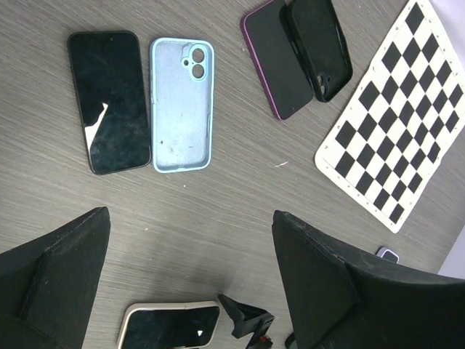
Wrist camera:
[request] The black phone near (267, 32), left or right of the fingertips, and how much (centimeters)?
[reply] 9.4 cm right
[request] How far do I need to slide sideways to line up with the phone case near (181, 91) (centimeters)?
[reply] 1.3 cm left
[request] Along the approach direction, how far is the black phone near (267, 32) past the fingertips (centimeters)?
[reply] 30.9 cm
